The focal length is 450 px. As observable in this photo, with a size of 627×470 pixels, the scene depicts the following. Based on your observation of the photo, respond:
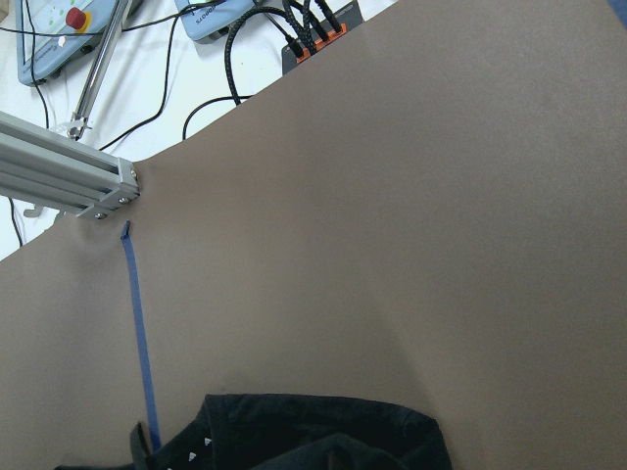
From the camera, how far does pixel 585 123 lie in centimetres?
25.1

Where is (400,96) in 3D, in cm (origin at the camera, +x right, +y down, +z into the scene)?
(5.8, -9.4, 31.0)

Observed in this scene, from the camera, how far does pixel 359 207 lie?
0.308 meters

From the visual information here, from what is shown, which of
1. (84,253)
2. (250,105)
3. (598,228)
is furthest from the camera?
(84,253)

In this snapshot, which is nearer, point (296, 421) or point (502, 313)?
point (502, 313)

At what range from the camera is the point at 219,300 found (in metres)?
0.350

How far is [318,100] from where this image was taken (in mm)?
343

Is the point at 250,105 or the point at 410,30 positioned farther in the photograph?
the point at 250,105

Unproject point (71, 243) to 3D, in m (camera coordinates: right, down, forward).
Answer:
(-0.245, 0.010, 0.455)

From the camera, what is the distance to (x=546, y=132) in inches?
10.23

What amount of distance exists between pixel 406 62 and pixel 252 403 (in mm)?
259

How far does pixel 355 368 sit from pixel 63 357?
29.9 cm

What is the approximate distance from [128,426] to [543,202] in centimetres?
34.9

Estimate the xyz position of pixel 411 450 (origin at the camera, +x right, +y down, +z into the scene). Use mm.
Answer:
(55, 122, 255)

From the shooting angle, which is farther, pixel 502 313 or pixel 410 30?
pixel 410 30

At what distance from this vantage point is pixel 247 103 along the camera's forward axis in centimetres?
37.7

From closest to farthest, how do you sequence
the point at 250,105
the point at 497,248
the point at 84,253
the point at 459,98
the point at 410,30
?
1. the point at 497,248
2. the point at 459,98
3. the point at 410,30
4. the point at 250,105
5. the point at 84,253

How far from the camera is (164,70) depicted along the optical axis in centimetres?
60.7

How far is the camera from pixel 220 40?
0.562 metres

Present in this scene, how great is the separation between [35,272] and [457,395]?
436 millimetres

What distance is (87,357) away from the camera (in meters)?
0.409

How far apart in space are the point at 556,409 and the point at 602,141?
14.4 cm

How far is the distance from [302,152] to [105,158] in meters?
0.175
